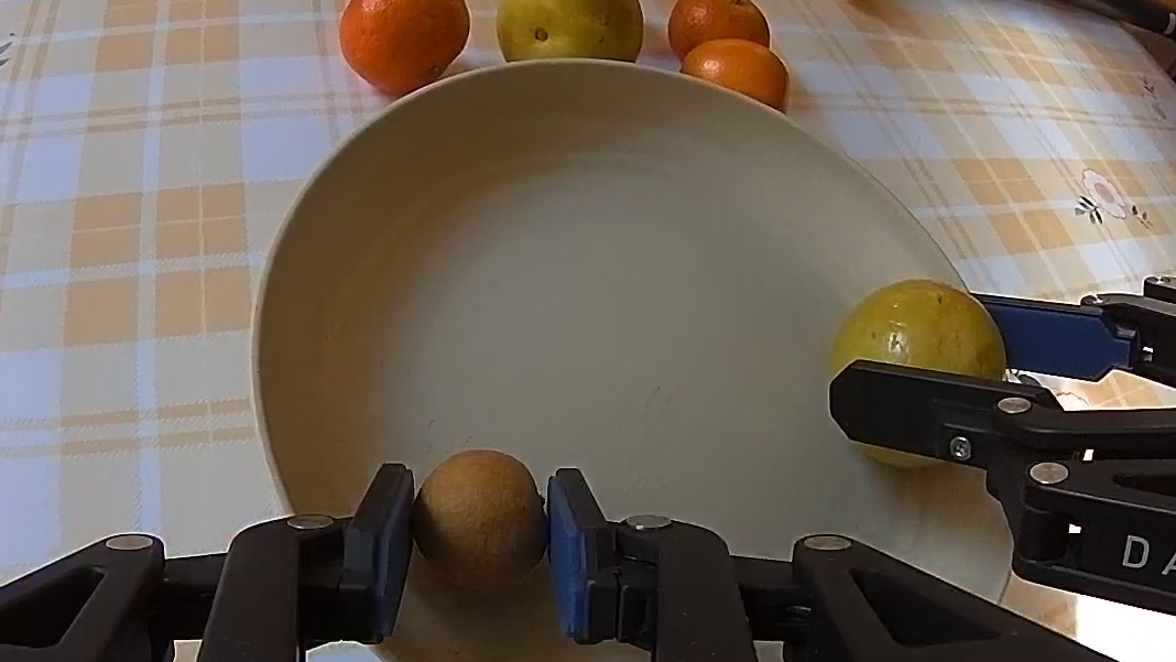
Q1. is the small round brown fruit near (x=480, y=511) thinner than 0.06 m across
Yes or no?
A1. yes

